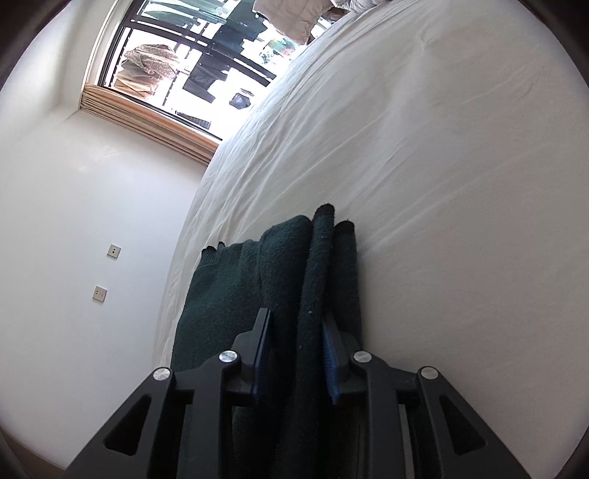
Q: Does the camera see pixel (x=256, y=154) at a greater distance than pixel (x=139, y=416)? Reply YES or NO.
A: YES
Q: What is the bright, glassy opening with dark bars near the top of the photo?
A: Window
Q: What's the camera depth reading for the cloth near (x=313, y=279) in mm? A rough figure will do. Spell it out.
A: One hundred twenty millimetres
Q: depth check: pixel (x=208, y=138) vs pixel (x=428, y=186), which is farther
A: Pixel (x=208, y=138)
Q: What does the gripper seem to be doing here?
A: Grasping a dark cloth
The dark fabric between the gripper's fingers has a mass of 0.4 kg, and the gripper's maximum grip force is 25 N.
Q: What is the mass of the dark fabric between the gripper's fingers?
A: The dark fabric has a mass of 0.4 kg.
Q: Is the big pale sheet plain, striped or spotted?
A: Plain
